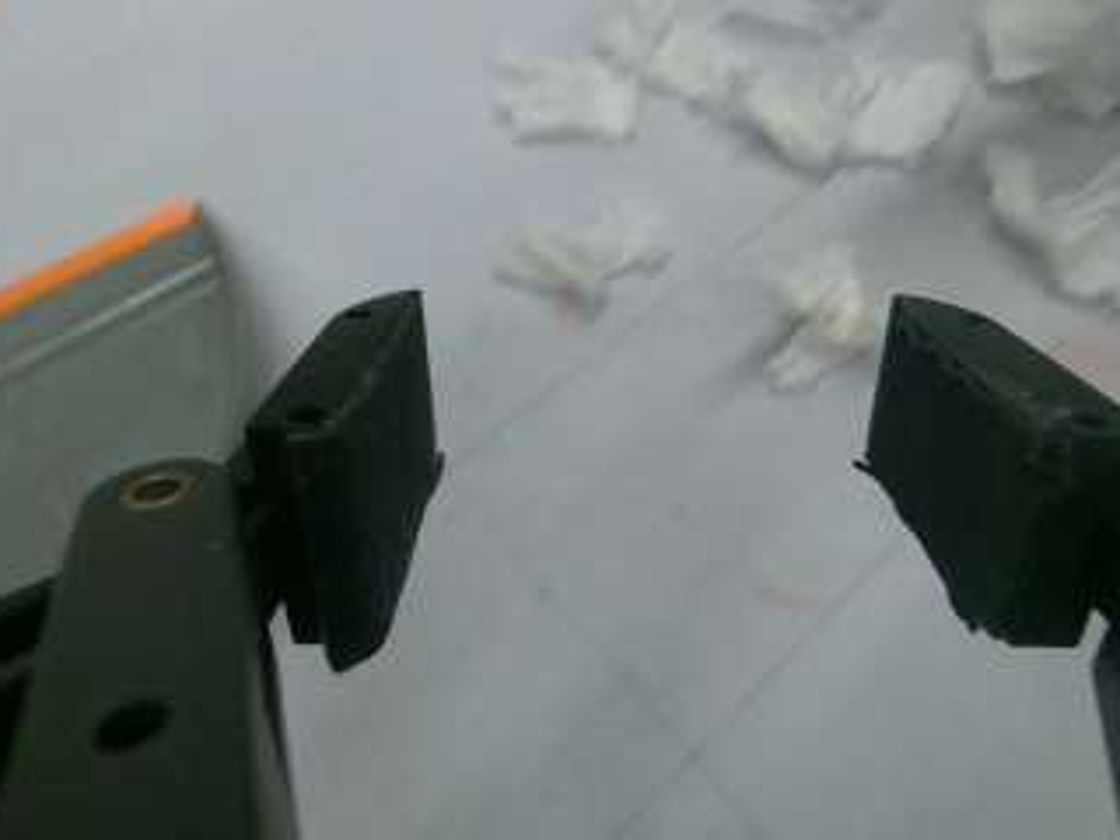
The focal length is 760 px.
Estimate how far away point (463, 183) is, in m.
0.251
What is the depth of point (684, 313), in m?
0.223
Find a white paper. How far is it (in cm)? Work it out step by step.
Position in the image: (565, 99)
Opposite edges: (498, 92), (635, 92)
Span in pixels = 635 - 498 = 137 px
True span ≈ 4.8 cm
Depth = focal length · true span / span in pixels = 760 · 4.8 / 137 = 26.6 cm
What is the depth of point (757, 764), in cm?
16.5
